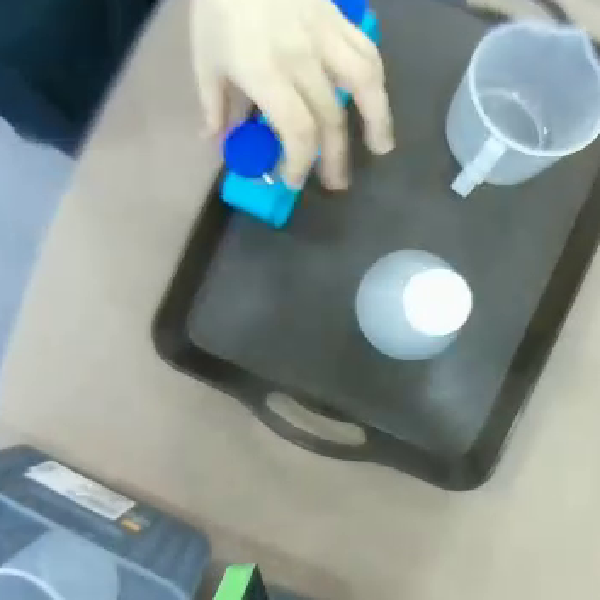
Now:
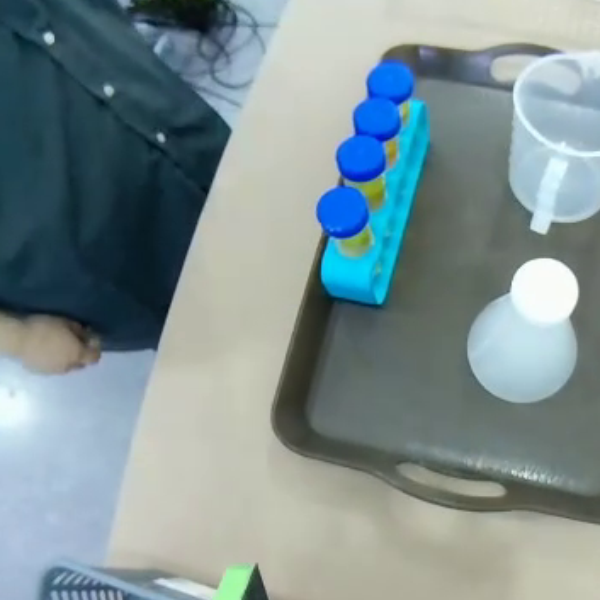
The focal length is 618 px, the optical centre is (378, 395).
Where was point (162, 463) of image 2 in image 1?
[43, 347]
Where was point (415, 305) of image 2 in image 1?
[316, 234]
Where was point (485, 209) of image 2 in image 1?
[412, 147]
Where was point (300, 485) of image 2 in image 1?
[172, 392]
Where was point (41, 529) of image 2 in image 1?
out of view
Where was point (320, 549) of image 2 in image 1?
[183, 456]
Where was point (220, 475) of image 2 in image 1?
[97, 368]
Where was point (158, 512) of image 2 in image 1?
[36, 395]
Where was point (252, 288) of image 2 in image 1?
[154, 179]
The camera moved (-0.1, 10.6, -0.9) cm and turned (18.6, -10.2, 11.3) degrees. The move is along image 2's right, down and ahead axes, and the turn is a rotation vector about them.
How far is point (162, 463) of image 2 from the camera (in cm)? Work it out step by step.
Match in image 1: (43, 347)
Lens distortion: too large to triangulate
Estimated depth ≈ 49.8 cm
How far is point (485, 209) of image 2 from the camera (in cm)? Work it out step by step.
Match in image 1: (412, 147)
Lens distortion: too large to triangulate
Estimated depth ≈ 50.2 cm
